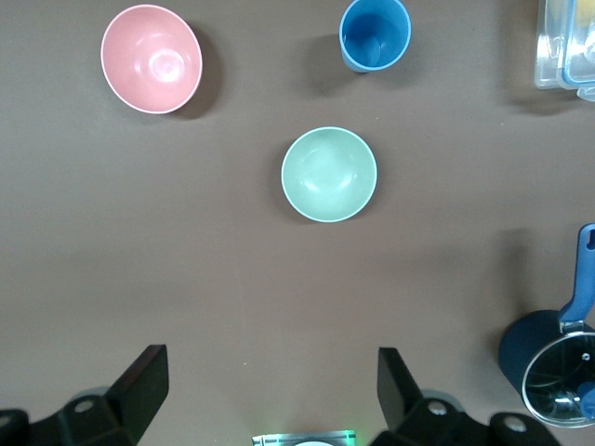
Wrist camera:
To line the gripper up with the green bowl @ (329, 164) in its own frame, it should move 6.1 centimetres right and 10.5 centimetres up.
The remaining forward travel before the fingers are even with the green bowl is 40.6 centimetres.
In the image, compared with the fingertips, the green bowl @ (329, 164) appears higher.
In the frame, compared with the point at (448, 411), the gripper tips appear higher.
